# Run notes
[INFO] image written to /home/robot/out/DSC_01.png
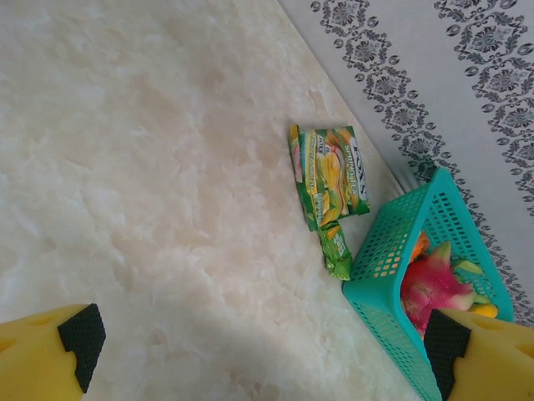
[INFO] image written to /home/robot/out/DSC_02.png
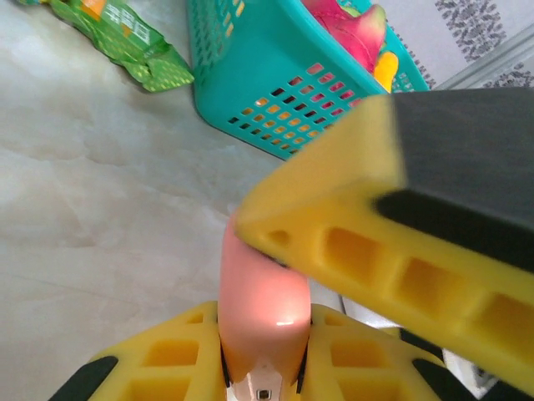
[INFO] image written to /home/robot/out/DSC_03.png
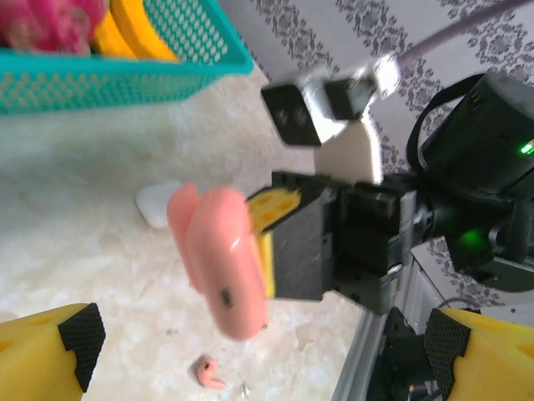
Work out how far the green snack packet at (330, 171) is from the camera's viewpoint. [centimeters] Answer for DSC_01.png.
44.0
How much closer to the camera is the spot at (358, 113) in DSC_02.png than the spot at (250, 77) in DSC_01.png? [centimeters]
35.0
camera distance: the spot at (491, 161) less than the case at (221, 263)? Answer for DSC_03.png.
no
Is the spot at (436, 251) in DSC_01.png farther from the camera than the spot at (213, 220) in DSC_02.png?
yes
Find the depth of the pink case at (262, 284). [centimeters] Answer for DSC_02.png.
6.6
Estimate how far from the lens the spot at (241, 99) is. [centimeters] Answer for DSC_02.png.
20.5
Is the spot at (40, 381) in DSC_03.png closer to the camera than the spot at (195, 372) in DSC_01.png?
yes
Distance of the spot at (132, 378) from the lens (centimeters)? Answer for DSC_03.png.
25.9
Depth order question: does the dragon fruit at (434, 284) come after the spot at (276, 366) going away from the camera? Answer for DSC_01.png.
yes
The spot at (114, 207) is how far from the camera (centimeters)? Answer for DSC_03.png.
31.7
